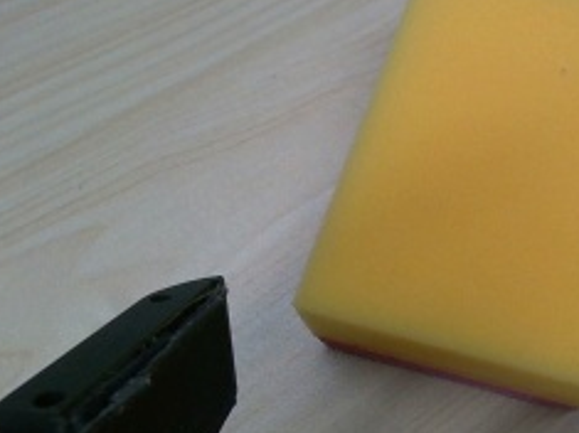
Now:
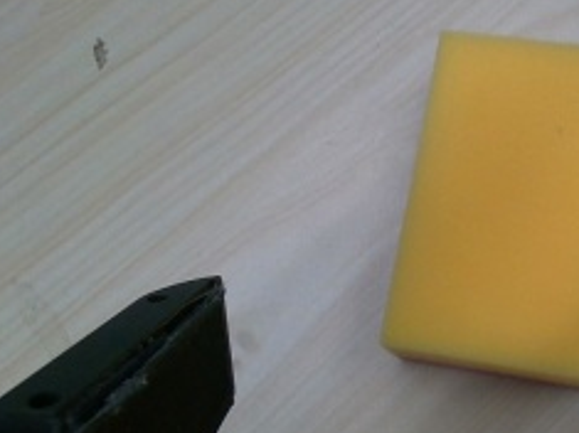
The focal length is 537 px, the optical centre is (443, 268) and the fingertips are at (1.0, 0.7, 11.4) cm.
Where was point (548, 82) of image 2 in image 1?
[555, 11]
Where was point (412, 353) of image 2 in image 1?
[339, 326]
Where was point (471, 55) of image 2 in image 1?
out of view
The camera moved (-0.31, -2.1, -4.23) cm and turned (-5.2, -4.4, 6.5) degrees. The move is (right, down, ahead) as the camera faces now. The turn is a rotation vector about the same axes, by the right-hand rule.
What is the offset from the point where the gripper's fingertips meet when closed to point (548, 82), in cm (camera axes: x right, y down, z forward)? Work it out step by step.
Match in image 1: (555, 11)
Lens distortion: small
Corrected for the turn = (555, 11) rotated by (5.2, 4.4, -6.5) degrees = (571, -72)
Disparity in y = -72 - 82 = -154 px
Pixels from centre = -72 - 268 = -340 px
Depth = (focal length * move down - pixels from centre * move ahead) / disparity = (537 * (-2.1) - (-340) * (-4.23)) / (-154) = (-1127.7 - 1438.2) / (-154) = -2565.9 / (-154) = 16.7 cm
Right of the camera = (x - centre x) * depth / focal length = (548 - 443) * 16.7 / 537 = 3.3 cm
Down from the camera = (y - centre y) * depth / focal length = (82 - 268) * 16.7 / 537 = -5.8 cm
From the fingertips = (right, down, depth) - fingertips = (3.3, -5.8, 16.7) - (1.0, 0.7, 11.4) = (2.3, -6.5, 5.3) cm
Between the fingers? no
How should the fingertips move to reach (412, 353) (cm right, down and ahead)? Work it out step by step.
Match in image 1: (339, 326)
Lens distortion: small
Corrected for the turn = (339, 326) rotated by (5.2, 4.4, -6.5) degrees = (386, 286)
Disparity in y = 286 - 353 = -67 px
Pixels from centre = 286 - 268 = 18 px
Depth = (focal length * move down - pixels from centre * move ahead) / disparity = (537 * (-2.1) - 18 * (-4.23)) / (-67) = (-1127.7 - (-76.14)) / (-67) = -1051.56 / (-67) = 15.7 cm
Right of the camera = (x - centre x) * depth / focal length = (412 - 443) * 15.7 / 537 = -0.9 cm
Down from the camera = (y - centre y) * depth / focal length = (353 - 268) * 15.7 / 537 = 2.5 cm
From the fingertips = (right, down, depth) - fingertips = (-0.9, 2.5, 15.7) - (1.0, 0.7, 11.4) = (-1.9, 1.8, 4.3) cm
Between the fingers? no
